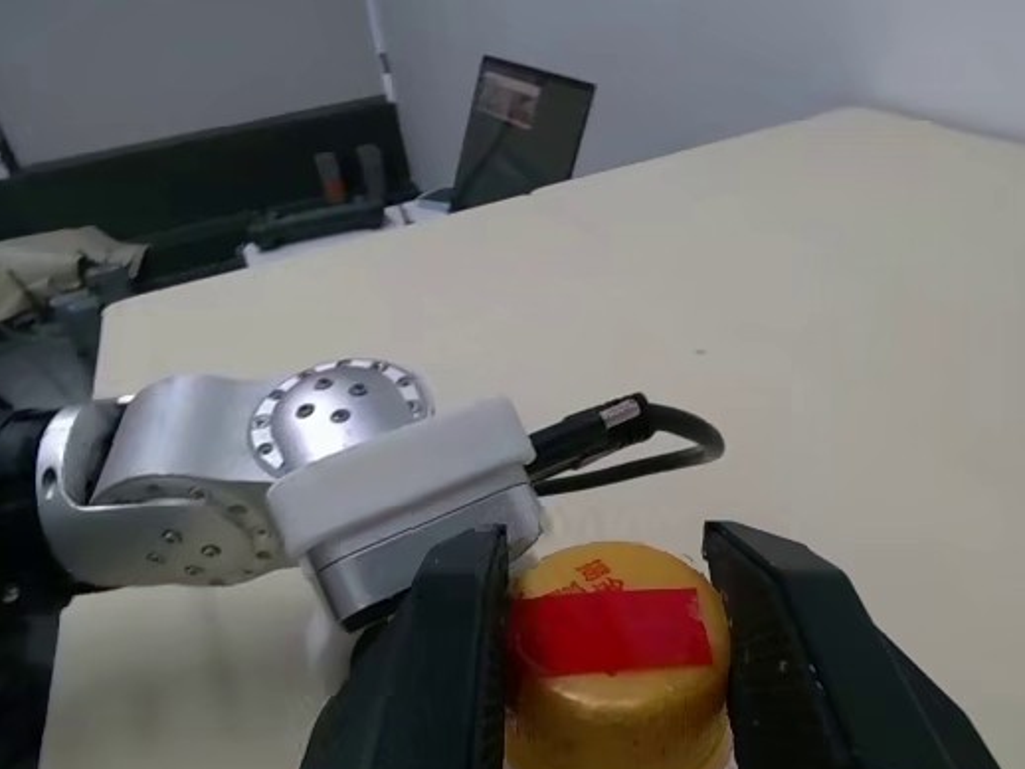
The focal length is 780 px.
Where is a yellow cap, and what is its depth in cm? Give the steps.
Position in the image: (606, 742)
Endpoints: (517, 680), (725, 680)
Span in pixels = 725 - 517 = 208 px
Physical span ~ 2.3 cm
Depth = focal length * physical span / span in pixels = 780 * 2.3 / 208 = 8.6 cm
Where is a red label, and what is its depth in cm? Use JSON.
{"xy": [602, 631], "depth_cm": 8.6}
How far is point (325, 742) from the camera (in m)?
0.065
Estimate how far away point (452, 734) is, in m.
0.062
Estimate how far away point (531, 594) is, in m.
0.090
